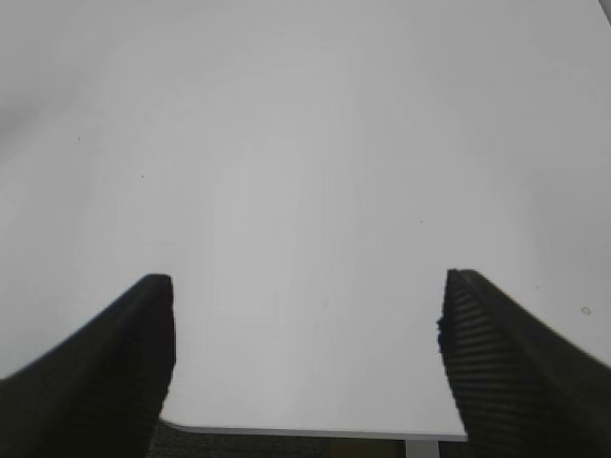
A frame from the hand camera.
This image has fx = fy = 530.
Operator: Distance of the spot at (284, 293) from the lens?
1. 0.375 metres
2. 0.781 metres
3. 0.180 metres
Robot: 1. 0.375 metres
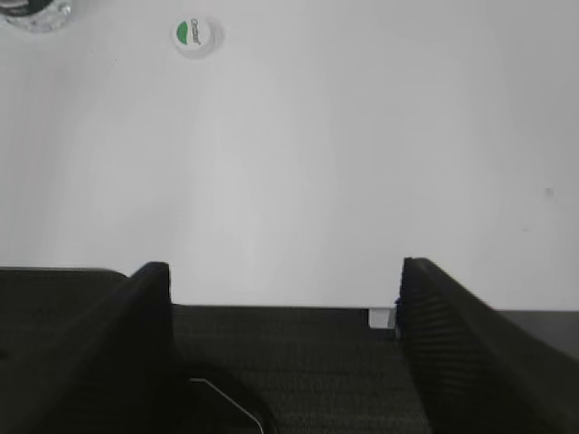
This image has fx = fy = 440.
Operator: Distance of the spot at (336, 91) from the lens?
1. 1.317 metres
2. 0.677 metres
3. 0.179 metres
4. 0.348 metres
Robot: 4. 0.348 metres
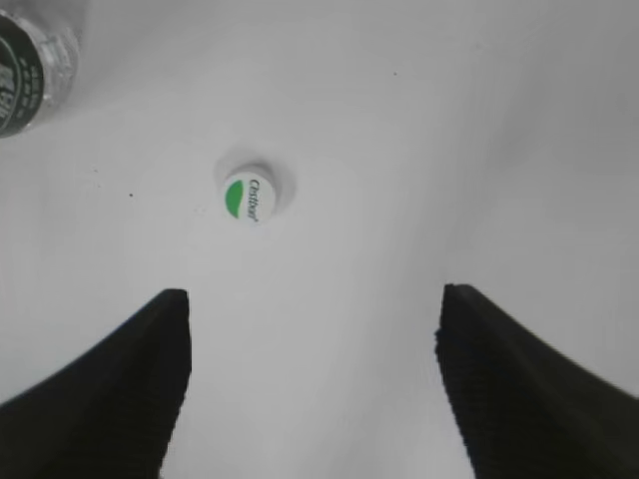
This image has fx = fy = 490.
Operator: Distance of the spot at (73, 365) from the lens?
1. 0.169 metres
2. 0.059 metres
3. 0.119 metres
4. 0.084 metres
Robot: 4. 0.084 metres
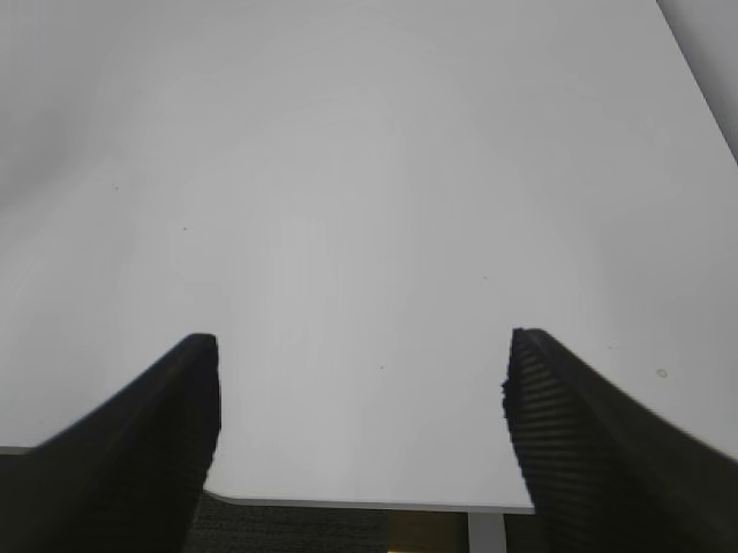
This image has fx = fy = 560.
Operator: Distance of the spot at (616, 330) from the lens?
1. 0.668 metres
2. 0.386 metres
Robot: 2. 0.386 metres
